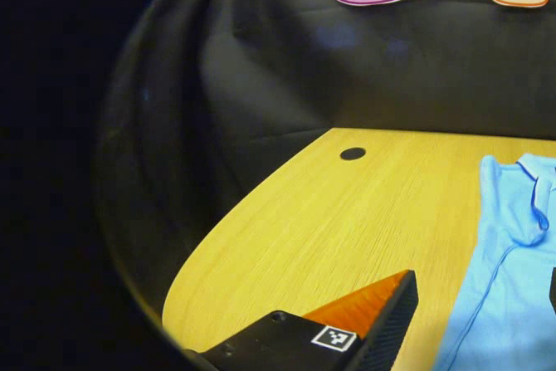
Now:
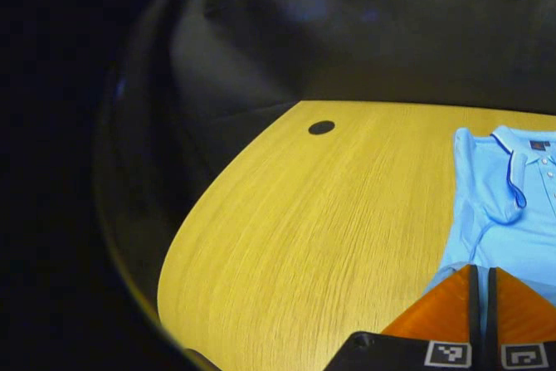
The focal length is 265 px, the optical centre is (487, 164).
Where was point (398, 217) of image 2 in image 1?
[424, 238]
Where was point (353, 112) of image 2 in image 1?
[384, 140]
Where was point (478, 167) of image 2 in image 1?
[503, 192]
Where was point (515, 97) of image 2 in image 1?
[541, 124]
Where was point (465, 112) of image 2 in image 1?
[491, 141]
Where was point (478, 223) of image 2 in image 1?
[501, 245]
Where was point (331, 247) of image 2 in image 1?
[356, 263]
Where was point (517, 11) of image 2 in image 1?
[537, 39]
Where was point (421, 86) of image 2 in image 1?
[449, 115]
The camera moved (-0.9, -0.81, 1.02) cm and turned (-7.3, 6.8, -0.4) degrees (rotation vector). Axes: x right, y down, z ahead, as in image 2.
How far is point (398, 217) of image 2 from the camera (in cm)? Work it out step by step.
In image 1: (424, 238)
Lens distortion: too large to triangulate
Depth: about 29.1 cm
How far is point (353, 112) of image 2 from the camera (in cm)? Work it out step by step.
In image 1: (384, 140)
Lens distortion: too large to triangulate
Depth: about 48.6 cm
